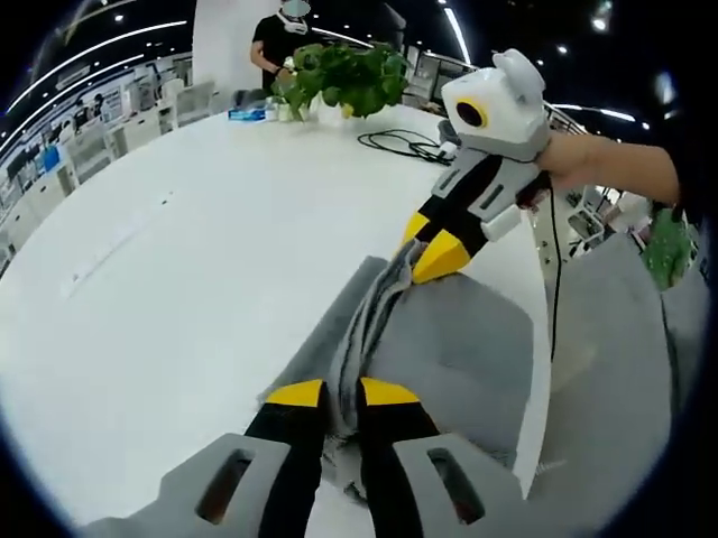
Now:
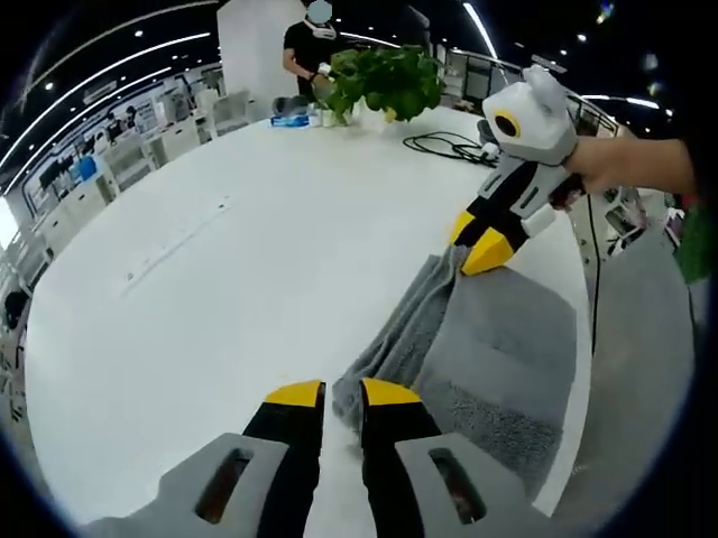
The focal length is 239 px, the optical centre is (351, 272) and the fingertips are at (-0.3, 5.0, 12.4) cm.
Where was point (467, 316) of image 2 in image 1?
[414, 329]
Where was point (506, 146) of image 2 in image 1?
[468, 138]
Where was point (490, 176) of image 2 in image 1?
[446, 173]
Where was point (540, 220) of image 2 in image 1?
[503, 223]
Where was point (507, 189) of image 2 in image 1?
[466, 187]
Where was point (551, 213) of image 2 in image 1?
[517, 215]
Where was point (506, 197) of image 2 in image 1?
[464, 196]
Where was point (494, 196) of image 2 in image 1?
[450, 195]
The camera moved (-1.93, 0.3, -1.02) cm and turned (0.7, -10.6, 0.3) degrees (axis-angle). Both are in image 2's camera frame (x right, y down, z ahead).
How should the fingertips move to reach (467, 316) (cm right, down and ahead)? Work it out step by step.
Match in image 1: (414, 329)
Lens distortion: too large to triangulate
Depth by eye: about 17.8 cm
Right of the camera: about 9.6 cm
Down from the camera: about 3.6 cm
Offset = (right, down, depth) - fingertips = (9.6, 3.6, 17.8) - (-0.3, 5.0, 12.4) = (9.9, -1.4, 5.4) cm
Between the fingers? no
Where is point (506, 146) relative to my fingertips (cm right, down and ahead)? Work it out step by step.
Match in image 1: (468, 138)
Lens distortion: too large to triangulate
Depth by eye: about 17.2 cm
Right of the camera: about 15.2 cm
Down from the camera: about -12.4 cm
Offset = (right, down, depth) - fingertips = (15.2, -12.4, 17.2) - (-0.3, 5.0, 12.4) = (15.5, -17.4, 4.8) cm
Between the fingers? no
